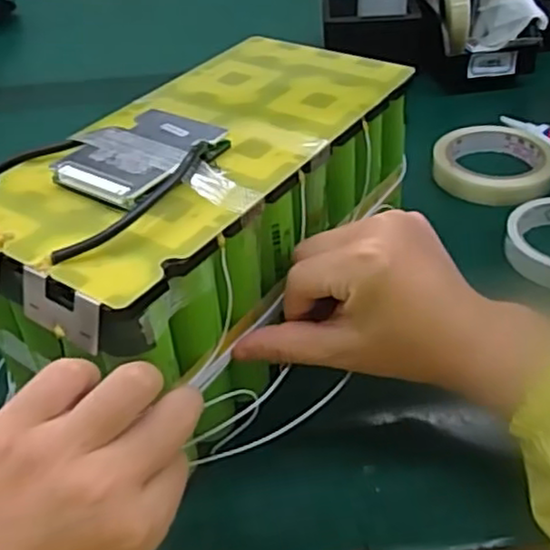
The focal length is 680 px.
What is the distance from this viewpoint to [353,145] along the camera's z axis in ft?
1.322

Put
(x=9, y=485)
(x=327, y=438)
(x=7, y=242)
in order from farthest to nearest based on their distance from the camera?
(x=327, y=438)
(x=7, y=242)
(x=9, y=485)

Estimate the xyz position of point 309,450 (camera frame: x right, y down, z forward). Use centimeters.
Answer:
(2.0, 10.0, 39.7)

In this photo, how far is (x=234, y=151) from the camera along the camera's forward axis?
0.378 metres

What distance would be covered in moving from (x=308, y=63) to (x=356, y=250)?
18.9 cm

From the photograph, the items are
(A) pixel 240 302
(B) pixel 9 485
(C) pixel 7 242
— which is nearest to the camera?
(B) pixel 9 485

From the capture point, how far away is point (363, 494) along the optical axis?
37.0cm

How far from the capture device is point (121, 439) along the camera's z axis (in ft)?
0.889

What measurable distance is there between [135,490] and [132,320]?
2.68 inches

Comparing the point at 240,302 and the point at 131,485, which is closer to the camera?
the point at 131,485

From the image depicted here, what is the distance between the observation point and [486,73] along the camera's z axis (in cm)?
69.8

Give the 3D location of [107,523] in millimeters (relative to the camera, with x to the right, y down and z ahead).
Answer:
(-60, 89, 253)

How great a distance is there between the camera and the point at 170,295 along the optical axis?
310 millimetres

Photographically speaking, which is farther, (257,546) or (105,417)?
(257,546)

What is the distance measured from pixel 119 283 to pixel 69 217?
65mm

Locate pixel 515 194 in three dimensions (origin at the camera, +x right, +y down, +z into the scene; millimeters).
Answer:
(195, -65, 545)

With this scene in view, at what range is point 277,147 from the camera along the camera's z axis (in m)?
0.375

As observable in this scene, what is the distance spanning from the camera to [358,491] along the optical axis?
14.64 inches

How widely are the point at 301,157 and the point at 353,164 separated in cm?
5.2

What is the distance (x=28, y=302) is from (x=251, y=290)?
113 mm

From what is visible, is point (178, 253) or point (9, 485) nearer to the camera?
point (9, 485)

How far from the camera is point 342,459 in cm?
38.9

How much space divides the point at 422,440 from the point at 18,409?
22.5 cm
